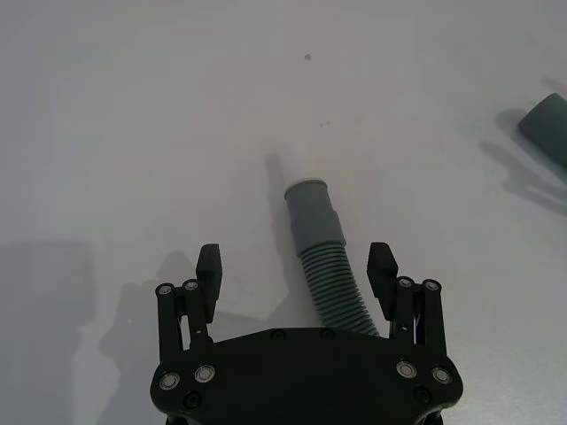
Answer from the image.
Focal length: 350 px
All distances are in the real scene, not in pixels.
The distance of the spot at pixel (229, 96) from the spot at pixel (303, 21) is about 10.7 cm.
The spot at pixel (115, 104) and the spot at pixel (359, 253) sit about 19.4 cm from each other.
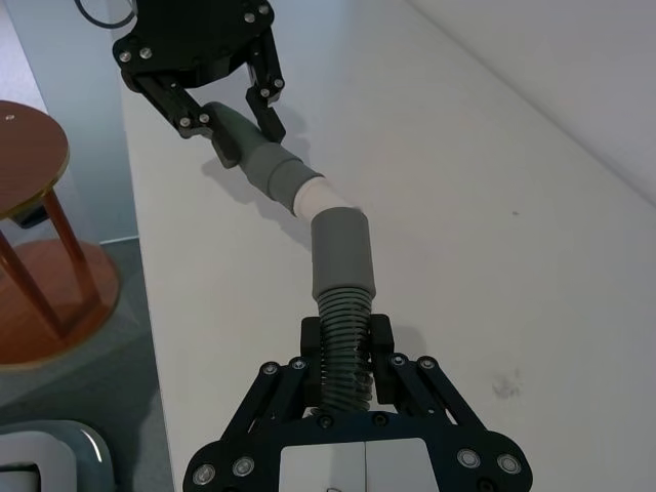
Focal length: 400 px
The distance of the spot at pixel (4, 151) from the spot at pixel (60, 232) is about 38.8 cm.
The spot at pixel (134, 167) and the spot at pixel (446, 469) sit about 36.1 cm from each other.
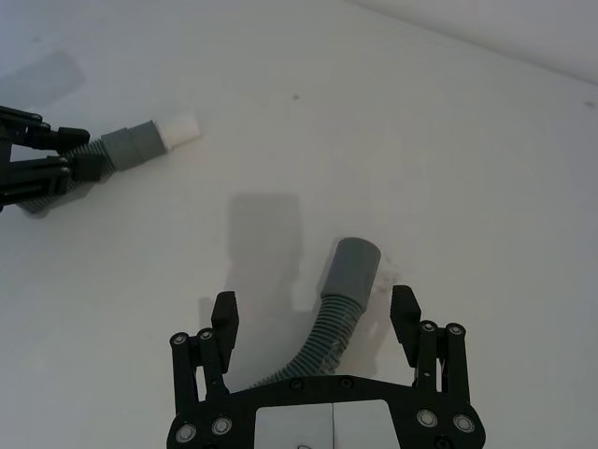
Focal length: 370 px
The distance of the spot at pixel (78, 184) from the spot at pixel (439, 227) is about 26.1 cm.
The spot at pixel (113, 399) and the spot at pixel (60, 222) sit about 12.6 cm from each other.
